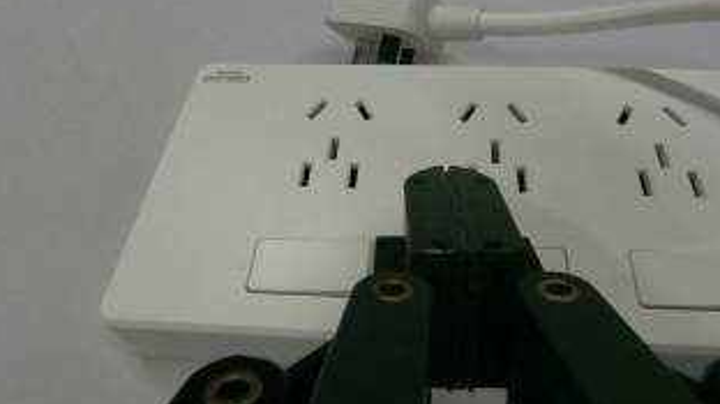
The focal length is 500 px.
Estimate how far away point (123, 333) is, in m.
0.115
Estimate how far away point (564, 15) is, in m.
0.147
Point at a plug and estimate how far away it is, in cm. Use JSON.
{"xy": [384, 17], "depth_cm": 15.6}
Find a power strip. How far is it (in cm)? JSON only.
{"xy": [264, 185], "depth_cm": 13.0}
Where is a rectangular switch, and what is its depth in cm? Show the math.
Location: (298, 266)
Opposite edges: (308, 241), (308, 294)
Size in the image = 294 − 241 = 53 px
Real size ≈ 1.3 cm
Depth = focal length × real size ÷ size in the image = 500 × 1.3 ÷ 53 = 12.3 cm
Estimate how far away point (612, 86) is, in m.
0.146
